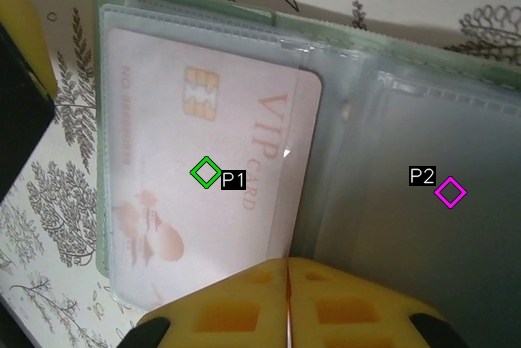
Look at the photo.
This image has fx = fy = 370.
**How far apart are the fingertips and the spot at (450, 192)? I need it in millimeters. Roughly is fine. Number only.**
46

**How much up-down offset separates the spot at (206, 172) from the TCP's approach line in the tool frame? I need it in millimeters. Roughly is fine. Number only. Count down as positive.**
-22

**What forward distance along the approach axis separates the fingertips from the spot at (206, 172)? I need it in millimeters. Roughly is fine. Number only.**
13

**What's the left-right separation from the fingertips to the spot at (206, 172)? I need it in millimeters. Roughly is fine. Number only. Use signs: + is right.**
-21

